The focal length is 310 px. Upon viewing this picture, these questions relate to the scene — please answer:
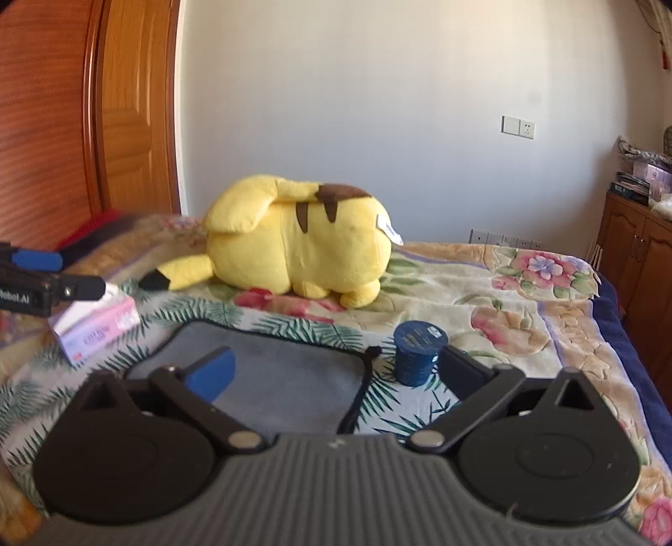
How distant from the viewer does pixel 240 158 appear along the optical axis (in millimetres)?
1567

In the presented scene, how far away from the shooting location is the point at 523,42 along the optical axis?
92.7 cm

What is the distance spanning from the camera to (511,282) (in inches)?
25.22

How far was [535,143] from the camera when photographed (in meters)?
1.136

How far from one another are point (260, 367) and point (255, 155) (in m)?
1.436

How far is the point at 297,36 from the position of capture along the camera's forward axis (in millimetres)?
1190

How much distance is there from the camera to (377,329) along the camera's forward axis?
1.630ft

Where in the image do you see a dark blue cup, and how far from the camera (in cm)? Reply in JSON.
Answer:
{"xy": [418, 353], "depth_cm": 33.5}

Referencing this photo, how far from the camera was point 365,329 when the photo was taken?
49.4cm

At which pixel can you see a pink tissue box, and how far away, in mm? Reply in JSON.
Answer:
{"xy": [96, 328], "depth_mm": 359}

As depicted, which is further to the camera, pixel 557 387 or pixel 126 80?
pixel 126 80

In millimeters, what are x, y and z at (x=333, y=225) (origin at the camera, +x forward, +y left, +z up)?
(535, 8, 87)

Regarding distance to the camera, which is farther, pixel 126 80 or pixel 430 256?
pixel 126 80

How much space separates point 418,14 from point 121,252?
1512mm

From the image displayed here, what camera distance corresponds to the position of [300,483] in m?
0.044

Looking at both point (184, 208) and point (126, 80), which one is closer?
point (126, 80)

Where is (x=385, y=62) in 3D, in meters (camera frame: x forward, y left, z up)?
(1.170, -0.219, 0.980)

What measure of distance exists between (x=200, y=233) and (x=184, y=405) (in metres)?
0.876

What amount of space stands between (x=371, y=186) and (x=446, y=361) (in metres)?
1.430
